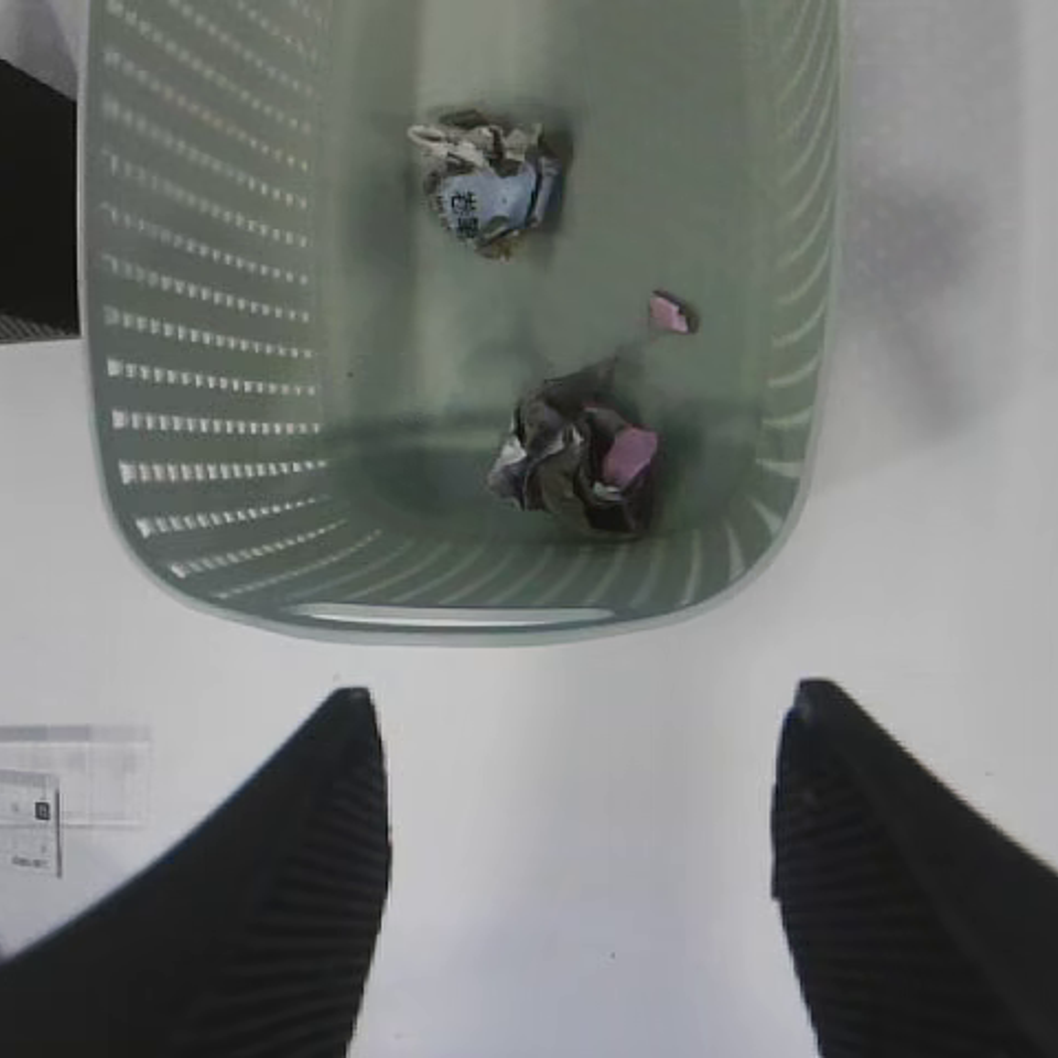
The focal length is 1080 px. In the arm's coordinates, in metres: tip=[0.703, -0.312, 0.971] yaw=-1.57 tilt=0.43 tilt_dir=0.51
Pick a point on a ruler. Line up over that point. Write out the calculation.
Ruler: at (7, 776)
Where the gripper would land: (670, 589)
Offset right in the picture ≈ -0.201 m
Offset up in the picture ≈ -0.067 m
Picture right, in the arm's axes = (cos(yaw), sin(yaw)) = (cos(-1.57), sin(-1.57)) = (0.001, -1.000)
Picture up, in the arm's axes = (-sin(yaw), cos(yaw)) = (1.000, 0.001)
Move = offset right * picture right + offset up * picture up = -0.201 * (0.001, -1.000) + (-0.067) * (1.000, 0.001) = (-0.067, 0.201) m
Target = tip + move = (0.703, -0.312) + (-0.067, 0.201) = (0.636, -0.111) m
Distance to move = sqrt((-0.067)^2 + 0.201^2) = 0.212 m
Lined up already (within 0.02 m)? 0.212 >= 0.02, so no
